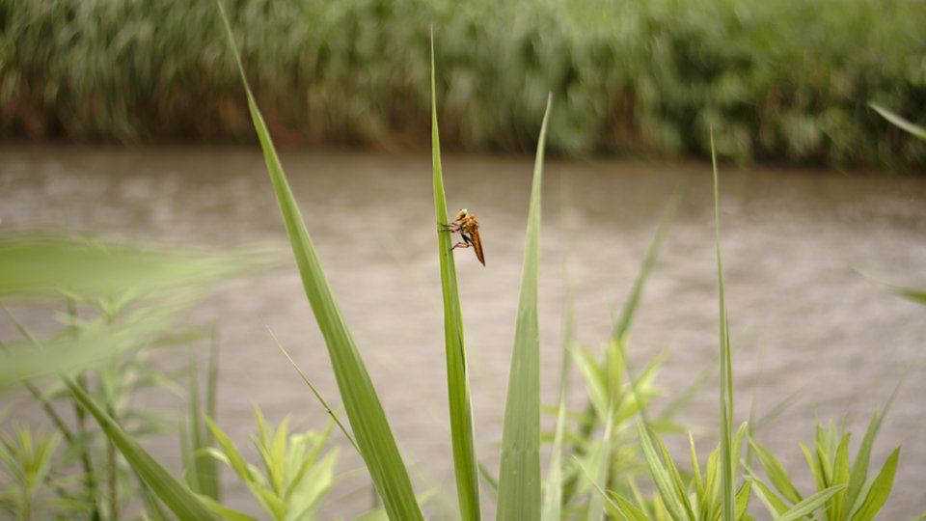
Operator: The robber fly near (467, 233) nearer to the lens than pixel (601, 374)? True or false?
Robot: True.
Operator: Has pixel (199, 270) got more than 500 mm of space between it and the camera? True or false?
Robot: False.
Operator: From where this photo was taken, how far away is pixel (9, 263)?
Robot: 28.1 cm.
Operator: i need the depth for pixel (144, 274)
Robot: 28.8 cm.
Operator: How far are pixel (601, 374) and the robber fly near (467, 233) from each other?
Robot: 15.9 cm.
